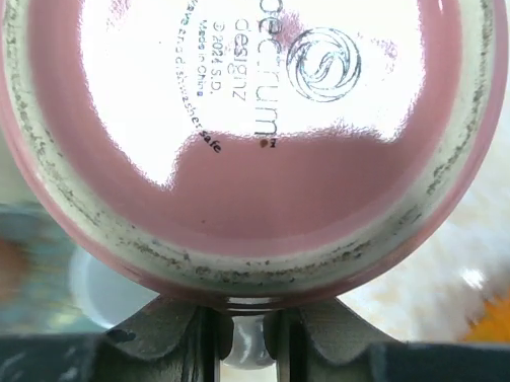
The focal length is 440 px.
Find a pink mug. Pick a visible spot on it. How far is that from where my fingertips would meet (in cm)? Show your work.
Where the fingertips would meet: pixel (252, 251), depth ≈ 14.9 cm
Pink mug: pixel (249, 90), depth ≈ 8.2 cm
Ahead = object depth - fingertip depth = 8.2 - 14.9 = -6.7 cm
Right of the fingertips ≈ 0.1 cm
Down from the fingertips ≈ -3.9 cm
Total distance = sqrt(ahead^2 + right^2 + down^2) = sqrt((-6.7)^2 + 0.1^2 + (-3.9)^2) = 7.8 cm
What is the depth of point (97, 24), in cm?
8.2
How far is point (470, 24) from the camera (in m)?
0.084
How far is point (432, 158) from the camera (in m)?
0.085
